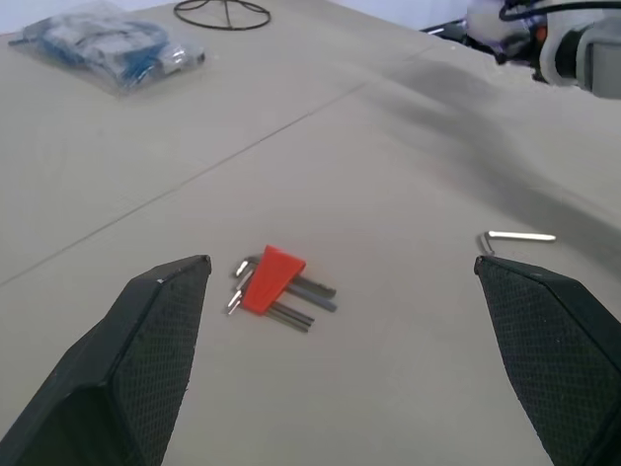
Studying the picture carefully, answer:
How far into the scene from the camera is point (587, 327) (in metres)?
0.064

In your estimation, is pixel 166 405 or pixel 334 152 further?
pixel 334 152

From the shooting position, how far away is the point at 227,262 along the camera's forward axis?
0.262 meters

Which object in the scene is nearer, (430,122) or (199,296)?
(199,296)

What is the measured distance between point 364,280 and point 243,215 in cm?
10.4

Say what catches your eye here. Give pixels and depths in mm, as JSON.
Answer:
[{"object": "holder", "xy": [271, 279], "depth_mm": 250}]

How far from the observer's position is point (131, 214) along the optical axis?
0.282m

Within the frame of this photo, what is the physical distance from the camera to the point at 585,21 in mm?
329

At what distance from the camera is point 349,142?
0.391m

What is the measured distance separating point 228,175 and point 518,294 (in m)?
0.279

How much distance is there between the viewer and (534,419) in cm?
7.7

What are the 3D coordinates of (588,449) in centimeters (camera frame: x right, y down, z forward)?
(4.5, 3.5, 6.2)

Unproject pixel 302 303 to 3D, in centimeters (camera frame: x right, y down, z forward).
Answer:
(-0.5, 4.4, 24.5)

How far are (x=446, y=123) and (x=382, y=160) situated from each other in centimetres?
12.7

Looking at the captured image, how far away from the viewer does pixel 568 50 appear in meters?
0.337

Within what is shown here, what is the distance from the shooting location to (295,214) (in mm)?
303

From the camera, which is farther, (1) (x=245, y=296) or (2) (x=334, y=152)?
(2) (x=334, y=152)

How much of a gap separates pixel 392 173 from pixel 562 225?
0.153 meters
